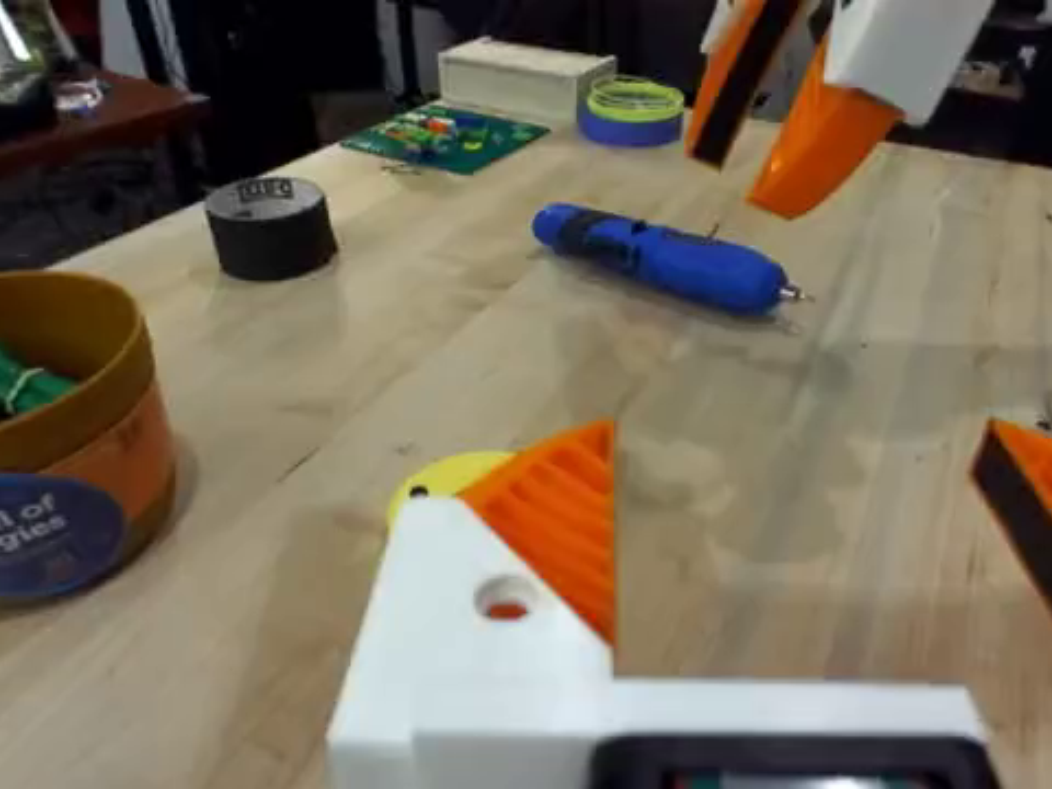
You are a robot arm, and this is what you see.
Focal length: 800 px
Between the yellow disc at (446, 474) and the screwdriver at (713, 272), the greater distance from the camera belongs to the screwdriver.
